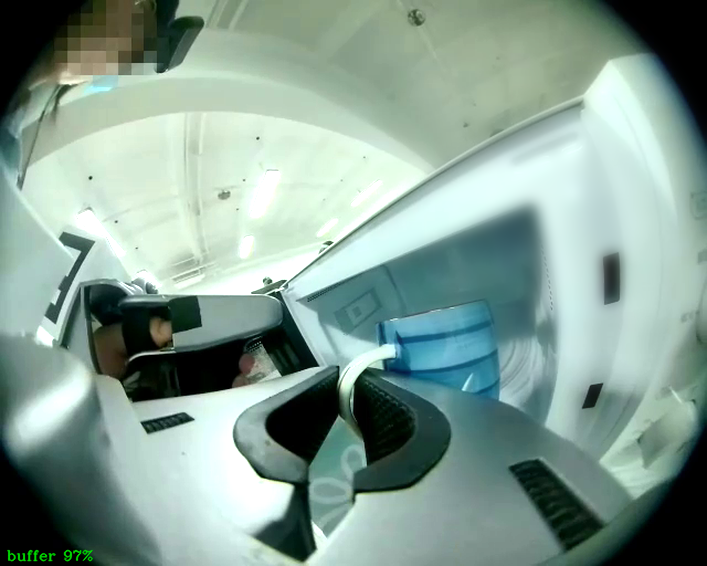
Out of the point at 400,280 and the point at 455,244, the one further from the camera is the point at 400,280.
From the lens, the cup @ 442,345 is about 0.09 m away.
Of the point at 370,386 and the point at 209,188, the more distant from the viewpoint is the point at 209,188.
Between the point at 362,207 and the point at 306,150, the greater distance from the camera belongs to the point at 362,207.
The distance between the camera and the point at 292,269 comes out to 5.48 m.
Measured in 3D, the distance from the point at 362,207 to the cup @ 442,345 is 5.94 m.
